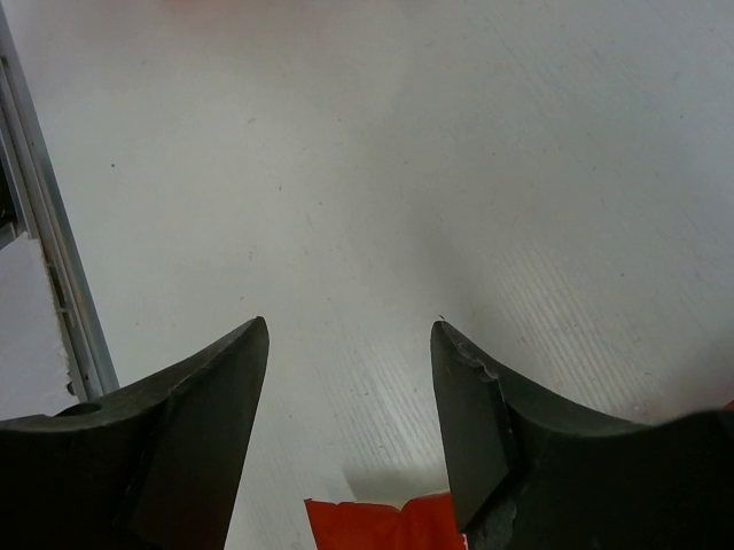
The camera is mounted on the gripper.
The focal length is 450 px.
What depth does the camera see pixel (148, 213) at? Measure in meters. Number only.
0.386
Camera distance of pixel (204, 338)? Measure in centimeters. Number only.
34.9
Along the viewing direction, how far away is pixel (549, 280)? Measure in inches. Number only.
10.8
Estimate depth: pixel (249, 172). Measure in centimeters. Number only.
35.8
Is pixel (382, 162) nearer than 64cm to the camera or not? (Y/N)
Y
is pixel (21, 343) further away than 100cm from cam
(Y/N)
N
